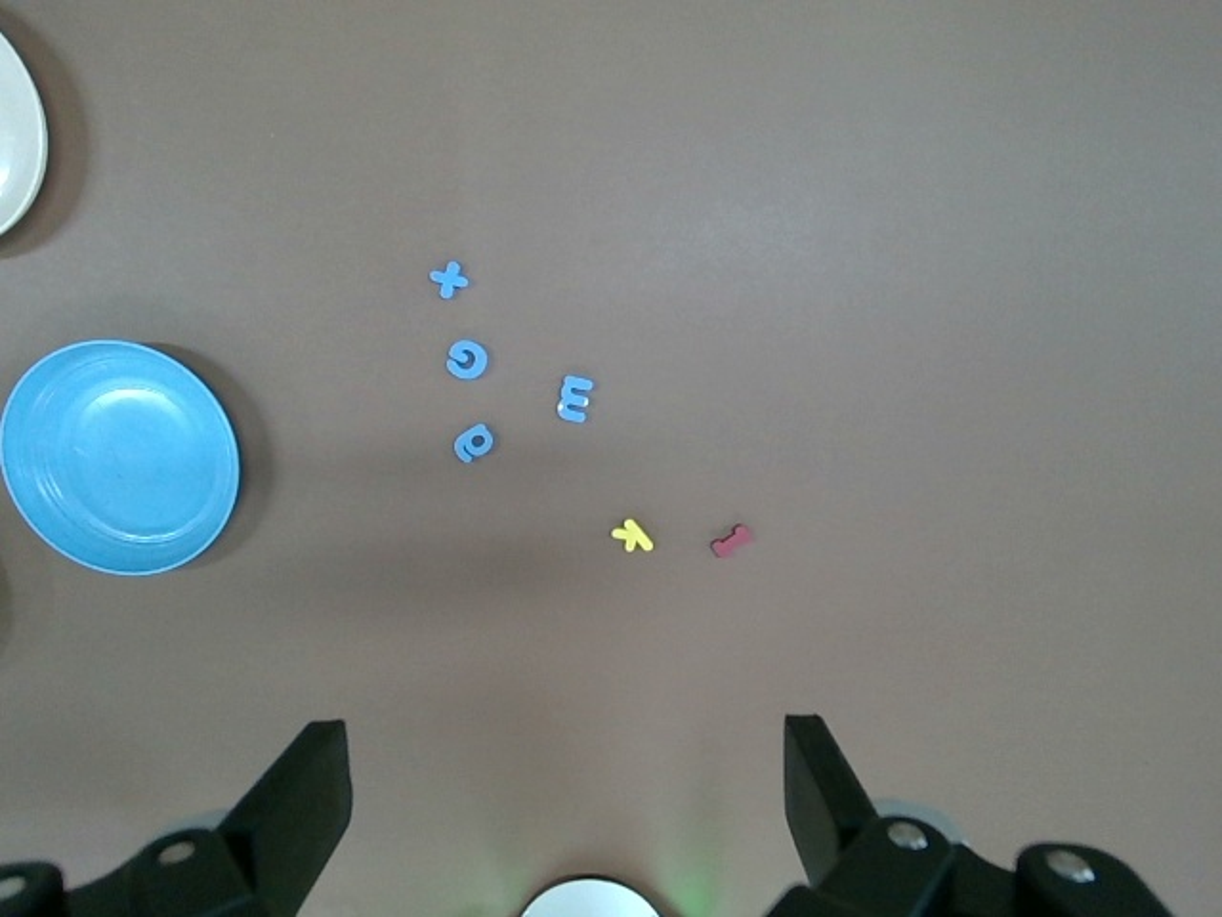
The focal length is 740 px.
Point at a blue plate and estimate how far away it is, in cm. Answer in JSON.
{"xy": [117, 440], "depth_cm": 62.0}
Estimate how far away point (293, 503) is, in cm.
63.8
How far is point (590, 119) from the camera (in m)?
0.580
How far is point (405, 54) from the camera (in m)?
0.572
